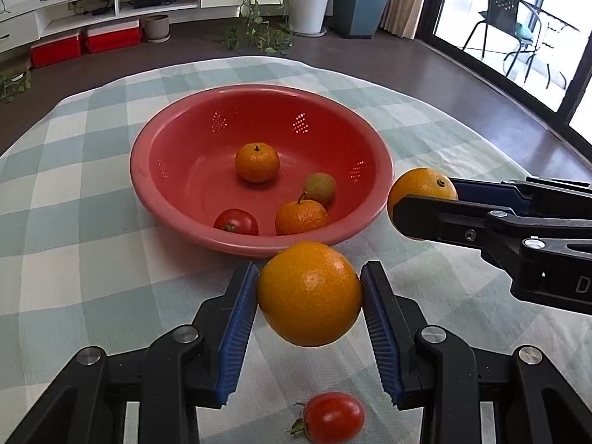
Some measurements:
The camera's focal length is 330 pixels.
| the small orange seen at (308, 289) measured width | 3.5cm. |
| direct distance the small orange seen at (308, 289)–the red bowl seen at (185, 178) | 19.9cm. |
